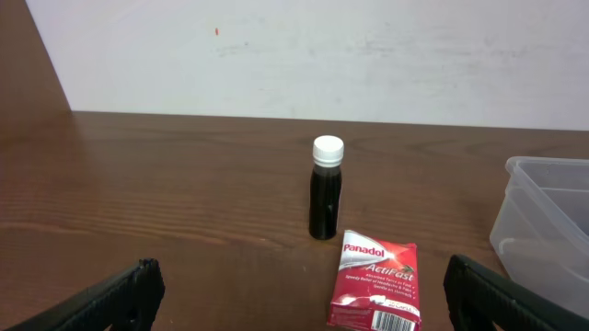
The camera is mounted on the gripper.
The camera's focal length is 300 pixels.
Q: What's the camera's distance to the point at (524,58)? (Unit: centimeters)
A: 51.7 centimeters
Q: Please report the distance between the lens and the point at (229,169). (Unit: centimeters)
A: 45.8 centimeters
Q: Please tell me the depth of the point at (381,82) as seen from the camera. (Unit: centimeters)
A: 56.1 centimeters
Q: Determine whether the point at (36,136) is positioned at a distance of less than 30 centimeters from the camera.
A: No
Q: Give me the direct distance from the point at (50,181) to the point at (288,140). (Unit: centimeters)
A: 36.7 centimeters
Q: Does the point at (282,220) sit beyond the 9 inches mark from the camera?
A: Yes
